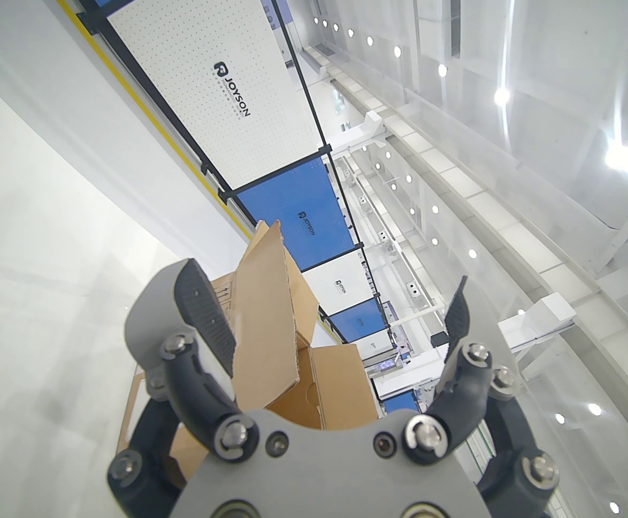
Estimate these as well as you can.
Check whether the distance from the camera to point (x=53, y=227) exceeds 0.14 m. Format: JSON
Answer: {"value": true}
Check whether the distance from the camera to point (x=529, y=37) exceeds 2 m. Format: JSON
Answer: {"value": true}
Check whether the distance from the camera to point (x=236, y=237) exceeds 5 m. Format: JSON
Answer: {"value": false}
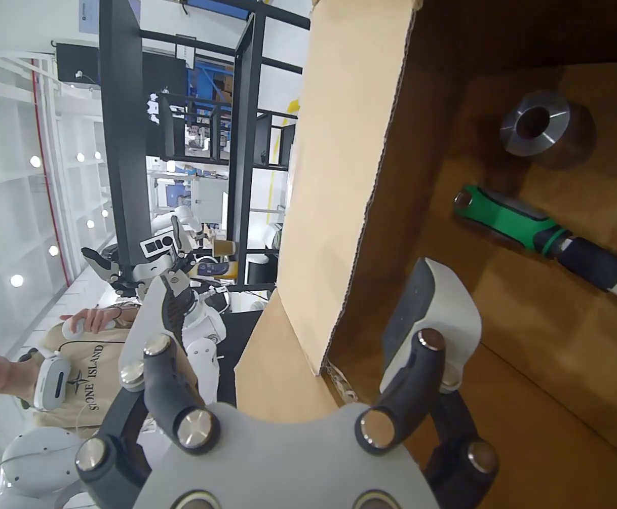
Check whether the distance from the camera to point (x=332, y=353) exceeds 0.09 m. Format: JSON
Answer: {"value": true}
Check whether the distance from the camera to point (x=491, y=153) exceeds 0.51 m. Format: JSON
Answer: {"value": false}
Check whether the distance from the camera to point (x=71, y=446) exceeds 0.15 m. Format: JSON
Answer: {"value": true}
